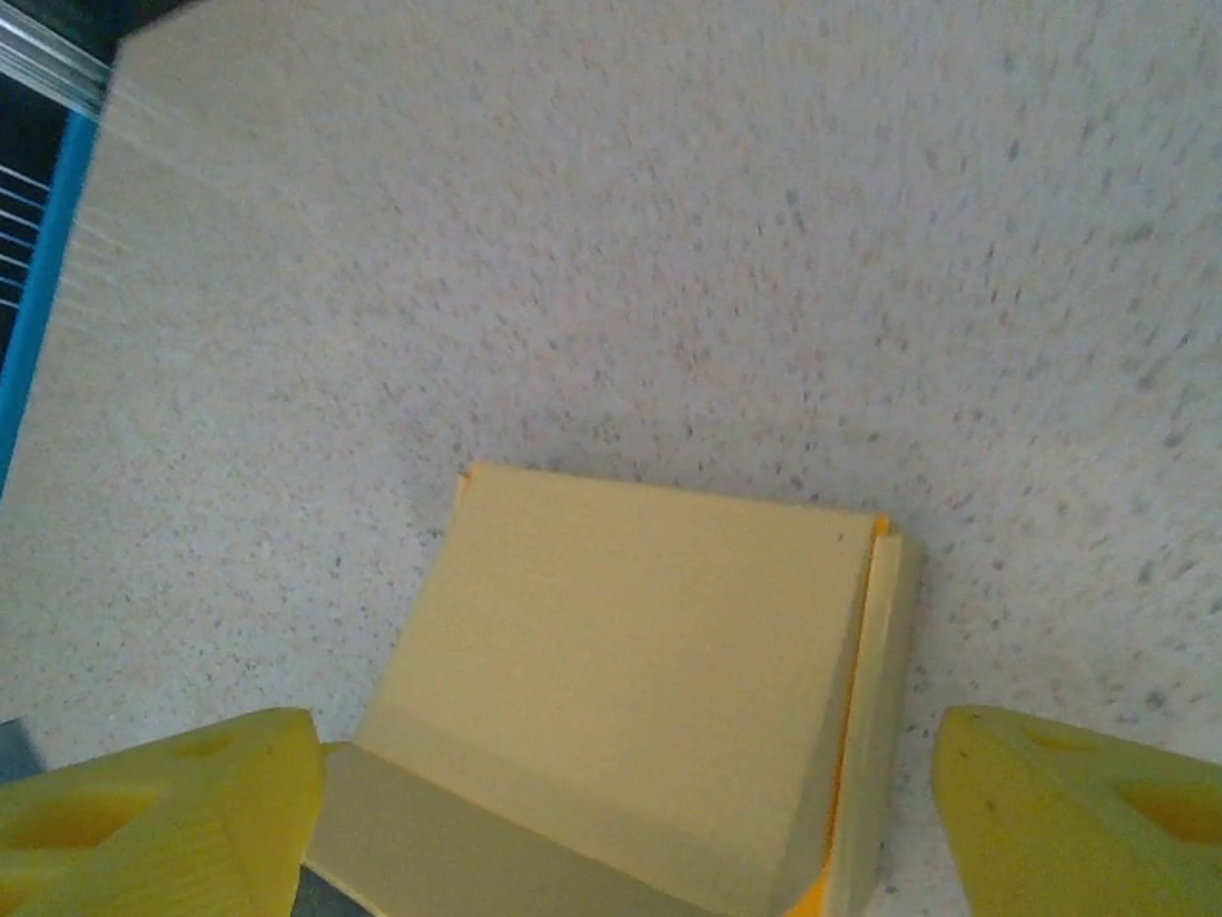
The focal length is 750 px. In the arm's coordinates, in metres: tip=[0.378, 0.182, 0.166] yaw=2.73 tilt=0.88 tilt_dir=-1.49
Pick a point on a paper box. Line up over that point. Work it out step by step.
Paper box: at (634, 711)
Spot straight below the gripper: (832, 714)
Gap right in the picture ≈ -0.050 m
Gap up in the picture ≈ 0.000 m
Picture right, in the arm's axes = (cos(yaw), sin(yaw)) = (cos(2.73), sin(2.73)) = (-0.916, 0.400)
Picture up, in the arm's axes = (-sin(yaw), cos(yaw)) = (-0.400, -0.916)
Move = gap right × picture right + gap up × picture up = -0.050 × (-0.916, 0.400) + 0.000 × (-0.400, -0.916) = (0.046, -0.020) m
New position = tip + move = (0.378, 0.182) + (0.046, -0.020) = (0.424, 0.162) m
Length of the move = √(0.046² + (-0.020)²) = 0.050 m
Already lined up (within 0.02 m)? 0.050 ≥ 0.02, so no
